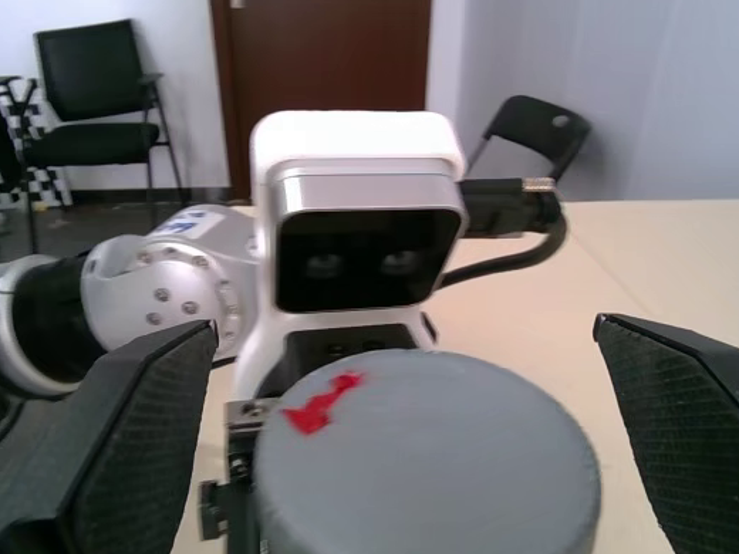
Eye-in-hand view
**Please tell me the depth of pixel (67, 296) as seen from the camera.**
Depth: 227 mm.

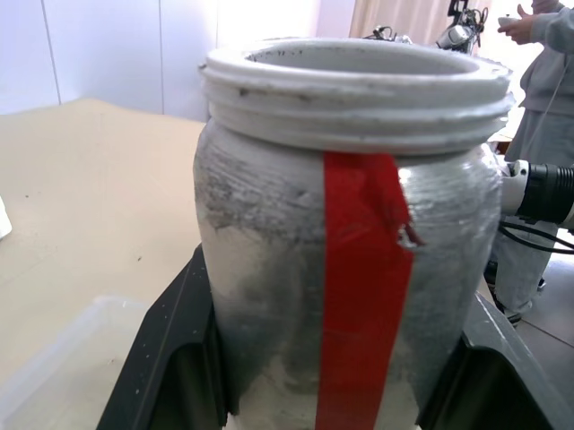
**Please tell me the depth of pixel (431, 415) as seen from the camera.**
Depth: 65 mm.

